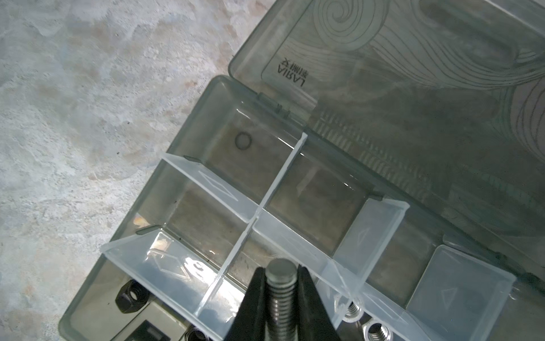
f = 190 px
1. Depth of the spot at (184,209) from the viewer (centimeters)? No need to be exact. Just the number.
18
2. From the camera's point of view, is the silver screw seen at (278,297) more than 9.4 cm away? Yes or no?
no
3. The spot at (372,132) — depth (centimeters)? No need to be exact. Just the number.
18
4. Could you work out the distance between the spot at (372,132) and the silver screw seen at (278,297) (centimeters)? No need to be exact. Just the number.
15
